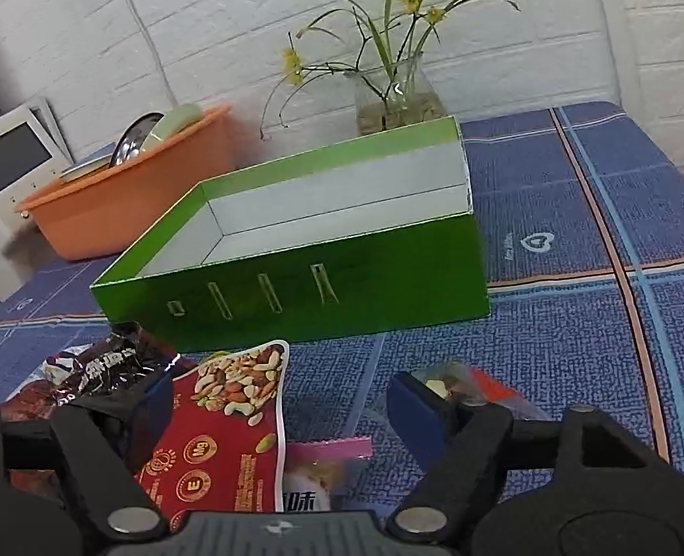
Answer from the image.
Q: Find the depth of the point at column 498, row 248. I need it in cm.
A: 34.5 centimetres
Q: Between the point at column 159, row 229 and the point at column 487, row 328, which is at greater depth?
A: the point at column 159, row 229
Q: depth of the point at column 322, row 323
I need it in cm.
A: 30.7 centimetres
Q: Of the two, the point at column 83, row 435 and the point at column 589, row 79, which one is farther back?
A: the point at column 589, row 79
Q: what depth is the point at column 101, row 414 at
I need it in cm.
A: 8.7 centimetres
